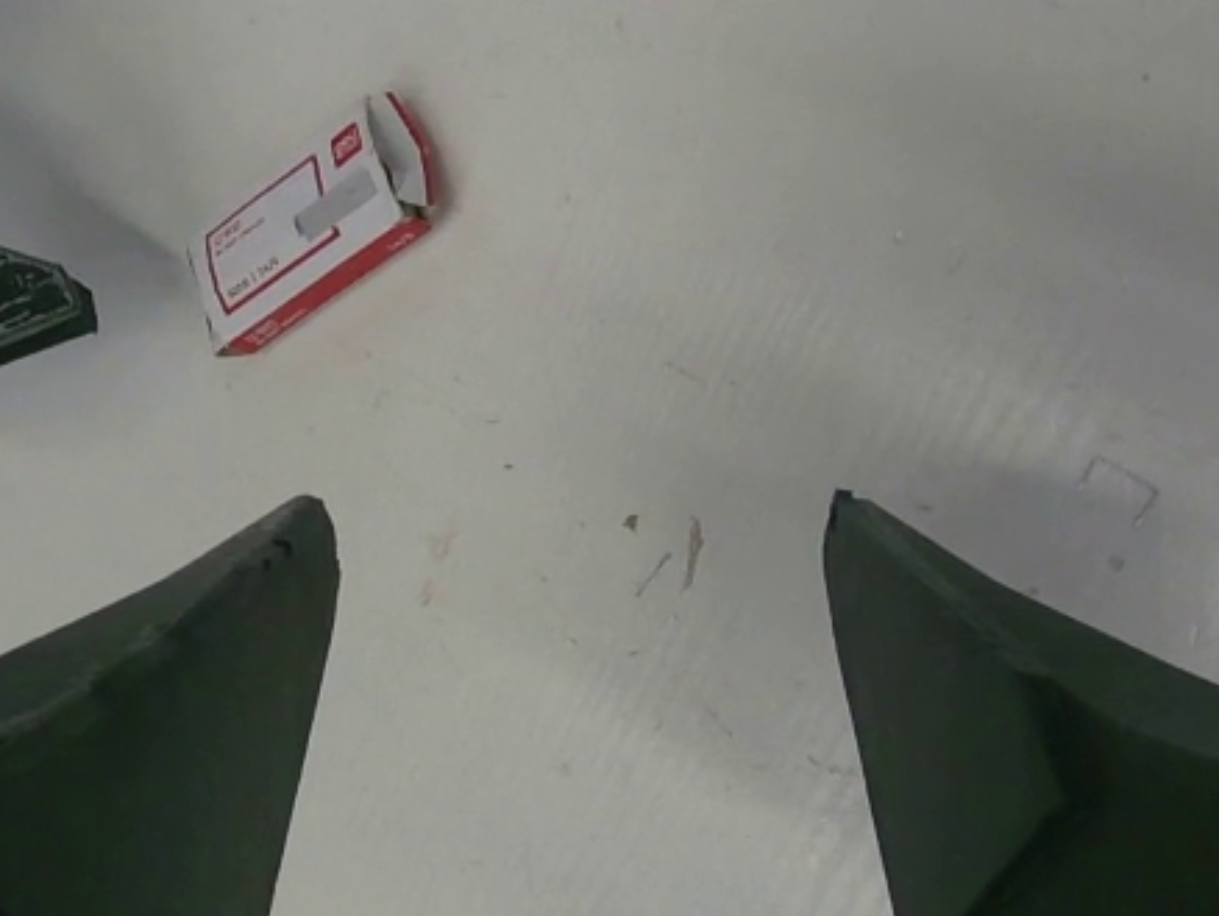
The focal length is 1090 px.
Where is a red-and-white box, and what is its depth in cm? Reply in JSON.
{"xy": [329, 215], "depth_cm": 27.5}
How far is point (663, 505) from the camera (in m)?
0.25
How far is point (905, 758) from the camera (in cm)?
11.4
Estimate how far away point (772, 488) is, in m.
0.23
